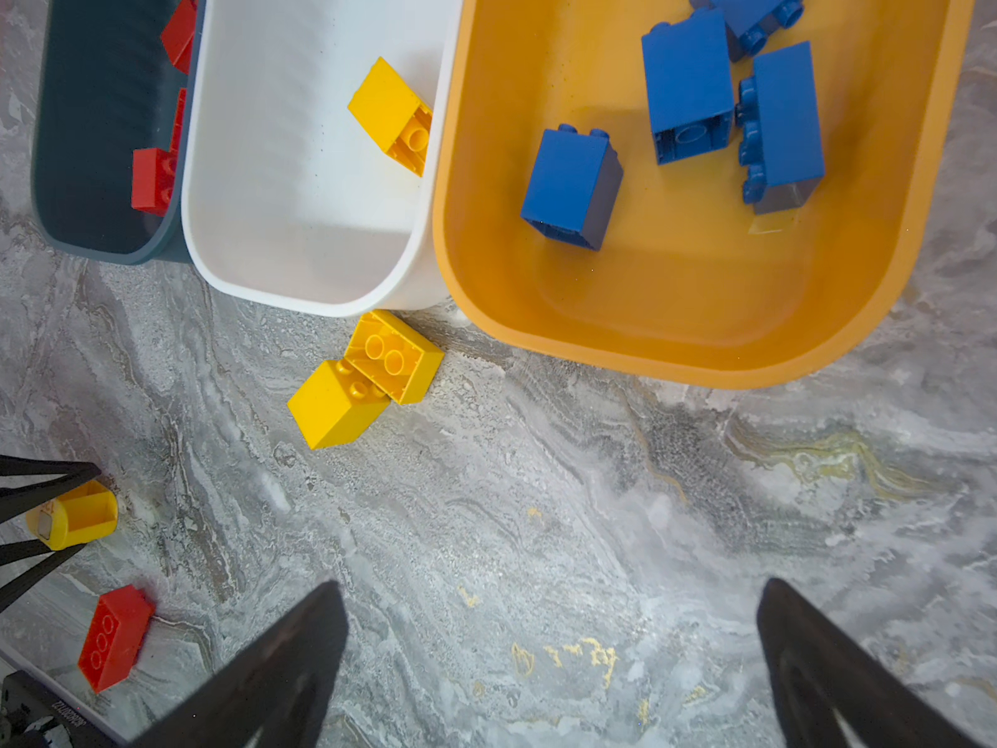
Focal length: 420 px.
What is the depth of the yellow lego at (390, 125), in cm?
21.7
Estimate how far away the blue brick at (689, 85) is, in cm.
16.0
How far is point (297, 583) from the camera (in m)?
0.28
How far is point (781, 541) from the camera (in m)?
0.18
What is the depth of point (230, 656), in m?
0.30
